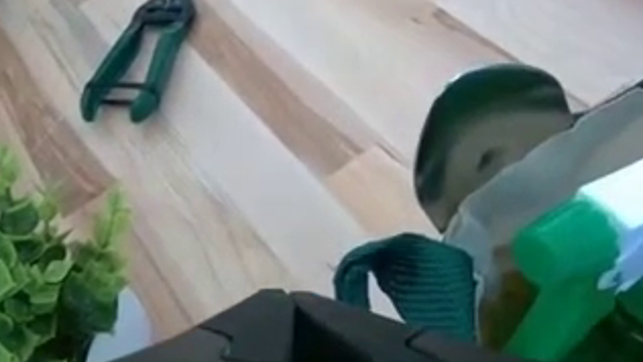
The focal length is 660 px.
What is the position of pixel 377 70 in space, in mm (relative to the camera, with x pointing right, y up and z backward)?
(32, 66, -406)

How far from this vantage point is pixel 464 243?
0.576ft

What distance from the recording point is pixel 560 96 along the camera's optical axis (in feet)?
0.613

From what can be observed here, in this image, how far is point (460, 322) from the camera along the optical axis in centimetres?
16.3

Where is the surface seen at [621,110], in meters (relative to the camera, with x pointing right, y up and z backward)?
(0.074, 0.017, -0.179)

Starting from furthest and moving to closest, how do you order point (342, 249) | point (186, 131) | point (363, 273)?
point (186, 131) → point (342, 249) → point (363, 273)

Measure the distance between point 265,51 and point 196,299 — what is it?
17.6 cm

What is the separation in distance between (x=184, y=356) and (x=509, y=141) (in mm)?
136

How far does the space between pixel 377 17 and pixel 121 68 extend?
173 millimetres

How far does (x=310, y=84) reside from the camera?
0.410 m

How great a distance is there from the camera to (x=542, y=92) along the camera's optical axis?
18.5 cm

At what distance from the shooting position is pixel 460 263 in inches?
6.39

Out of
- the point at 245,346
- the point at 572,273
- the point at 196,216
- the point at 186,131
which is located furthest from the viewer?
the point at 186,131

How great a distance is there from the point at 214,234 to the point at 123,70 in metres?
0.156

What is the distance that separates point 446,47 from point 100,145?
22.0 centimetres

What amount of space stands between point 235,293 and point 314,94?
0.443 ft

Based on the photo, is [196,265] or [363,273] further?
[196,265]

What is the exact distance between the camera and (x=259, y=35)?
1.452 feet

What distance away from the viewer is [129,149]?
0.405 metres

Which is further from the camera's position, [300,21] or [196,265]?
[300,21]

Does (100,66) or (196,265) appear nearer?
(196,265)

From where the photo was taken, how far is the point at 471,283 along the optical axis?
0.165 meters

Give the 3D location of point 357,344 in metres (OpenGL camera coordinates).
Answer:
(0.004, -0.019, -0.076)
